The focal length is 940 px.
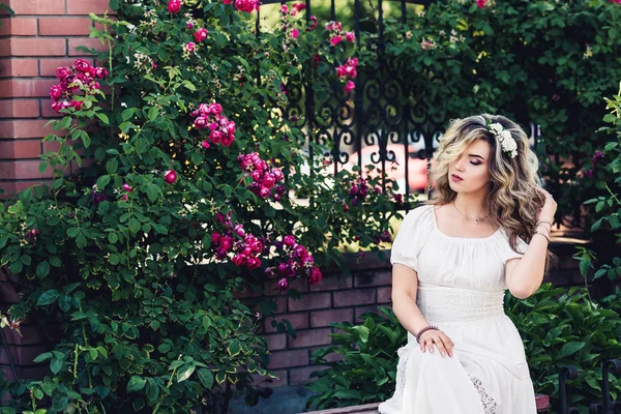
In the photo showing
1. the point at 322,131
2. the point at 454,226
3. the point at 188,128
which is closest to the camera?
the point at 454,226

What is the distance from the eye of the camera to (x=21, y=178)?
417 cm

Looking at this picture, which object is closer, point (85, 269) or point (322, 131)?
point (85, 269)

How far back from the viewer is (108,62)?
4238mm

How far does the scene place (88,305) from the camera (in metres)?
3.93

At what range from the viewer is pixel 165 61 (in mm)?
4125

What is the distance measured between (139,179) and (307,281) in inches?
50.3

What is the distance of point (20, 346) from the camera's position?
4.20 metres

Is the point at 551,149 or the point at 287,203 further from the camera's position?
the point at 551,149

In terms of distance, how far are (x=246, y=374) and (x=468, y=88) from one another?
2.10 metres

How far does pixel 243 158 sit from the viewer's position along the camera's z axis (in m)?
4.19

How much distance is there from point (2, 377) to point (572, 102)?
3510mm

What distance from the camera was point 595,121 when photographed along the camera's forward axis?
549 cm

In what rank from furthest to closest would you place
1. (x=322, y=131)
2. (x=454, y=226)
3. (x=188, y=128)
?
(x=322, y=131) → (x=188, y=128) → (x=454, y=226)

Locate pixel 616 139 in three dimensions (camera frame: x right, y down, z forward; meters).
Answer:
(1.77, -0.39, 5.46)

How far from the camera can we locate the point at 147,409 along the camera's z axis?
405 centimetres

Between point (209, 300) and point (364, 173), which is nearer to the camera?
point (209, 300)

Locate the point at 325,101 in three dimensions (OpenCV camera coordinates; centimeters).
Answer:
(8, -57, 508)

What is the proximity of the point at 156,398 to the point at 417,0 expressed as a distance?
2807 millimetres

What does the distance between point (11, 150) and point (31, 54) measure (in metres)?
0.43

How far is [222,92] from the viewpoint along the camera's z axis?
4.31m

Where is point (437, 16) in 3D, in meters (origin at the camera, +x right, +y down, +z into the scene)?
(0.71, -1.07, 5.31)

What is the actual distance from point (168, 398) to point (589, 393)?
188 centimetres
